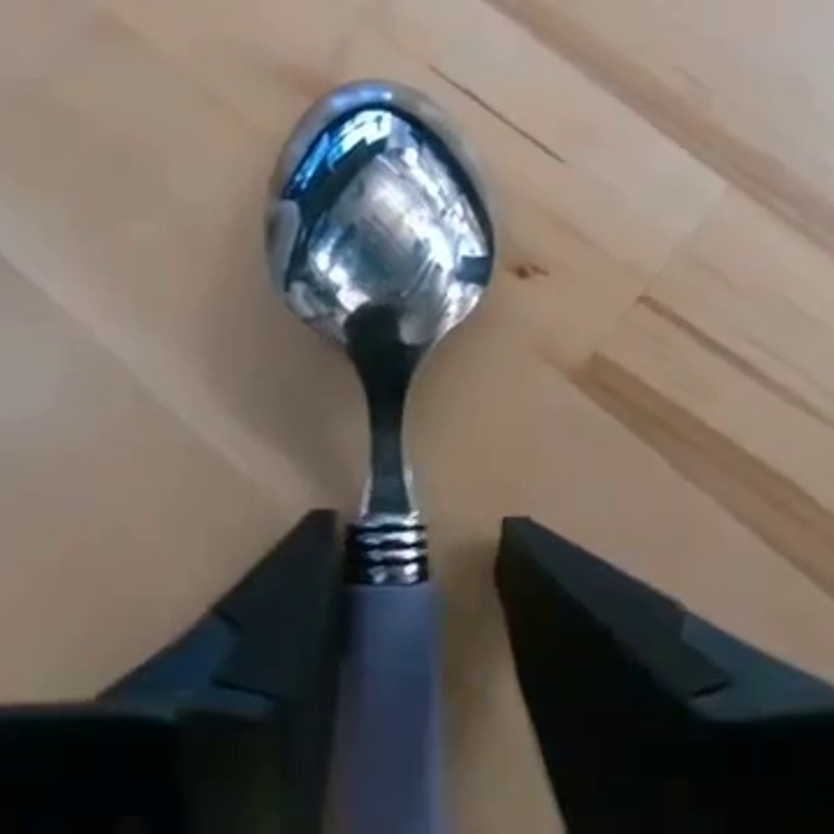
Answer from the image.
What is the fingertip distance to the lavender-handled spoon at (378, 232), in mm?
47 mm

